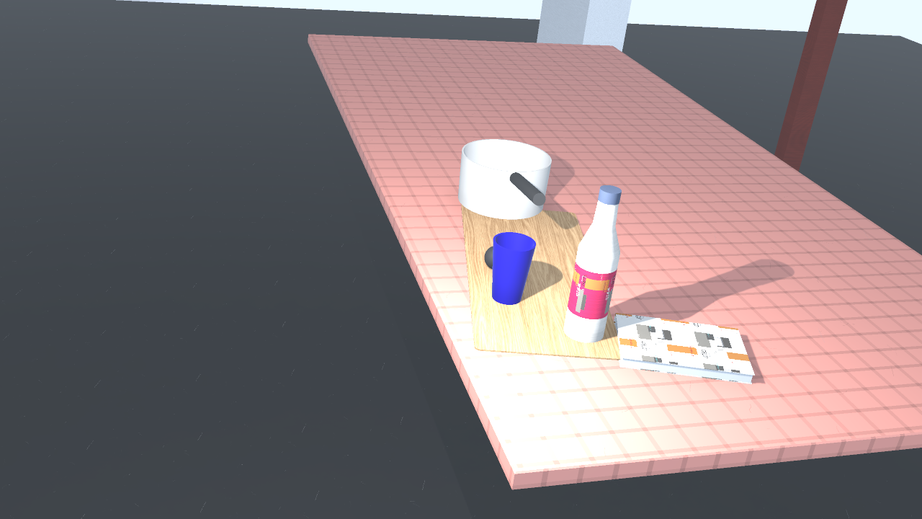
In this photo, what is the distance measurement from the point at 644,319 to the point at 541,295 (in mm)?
167

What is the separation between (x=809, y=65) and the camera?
3564 millimetres

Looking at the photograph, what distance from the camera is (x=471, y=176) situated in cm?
172.3

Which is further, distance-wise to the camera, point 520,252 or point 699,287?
point 699,287

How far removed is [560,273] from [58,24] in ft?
13.64

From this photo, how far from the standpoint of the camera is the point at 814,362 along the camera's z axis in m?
1.40

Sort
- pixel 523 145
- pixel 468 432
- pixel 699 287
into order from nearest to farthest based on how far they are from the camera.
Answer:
pixel 699 287, pixel 523 145, pixel 468 432

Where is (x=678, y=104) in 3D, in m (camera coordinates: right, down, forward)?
(0.587, -0.416, 2.526)

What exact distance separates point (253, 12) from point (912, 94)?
151.54 inches

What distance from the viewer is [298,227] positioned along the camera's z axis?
3016 mm

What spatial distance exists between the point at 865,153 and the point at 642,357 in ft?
11.38

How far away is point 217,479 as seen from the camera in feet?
6.33

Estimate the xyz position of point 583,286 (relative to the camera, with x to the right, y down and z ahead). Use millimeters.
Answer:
(174, 38, 1335)

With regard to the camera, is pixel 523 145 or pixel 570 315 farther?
pixel 523 145

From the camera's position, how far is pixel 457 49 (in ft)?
9.19

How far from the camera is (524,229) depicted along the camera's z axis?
170.0 centimetres

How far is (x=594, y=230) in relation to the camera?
4.296ft

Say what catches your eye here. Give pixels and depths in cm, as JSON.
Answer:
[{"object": "bottle", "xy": [595, 272], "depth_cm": 131.8}, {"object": "pot", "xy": [502, 185], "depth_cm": 170.0}]
